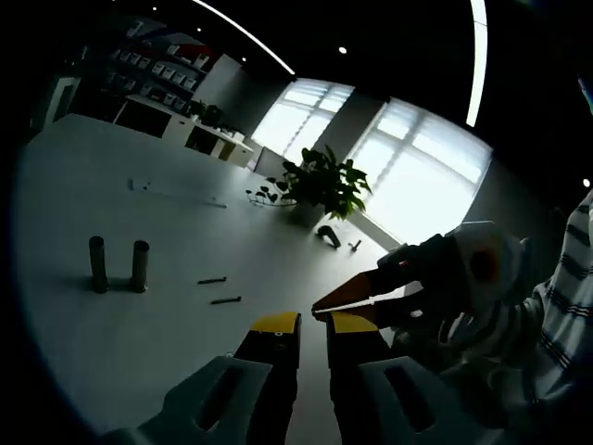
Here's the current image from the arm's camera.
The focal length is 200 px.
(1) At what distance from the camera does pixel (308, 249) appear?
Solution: 0.648 meters
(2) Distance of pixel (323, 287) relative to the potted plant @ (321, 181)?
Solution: 0.490 meters
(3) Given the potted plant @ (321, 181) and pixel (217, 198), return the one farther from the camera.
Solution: The potted plant @ (321, 181)
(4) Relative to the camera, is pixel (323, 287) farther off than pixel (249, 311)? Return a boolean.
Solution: True
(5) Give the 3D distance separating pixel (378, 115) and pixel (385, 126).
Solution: 0.220 meters
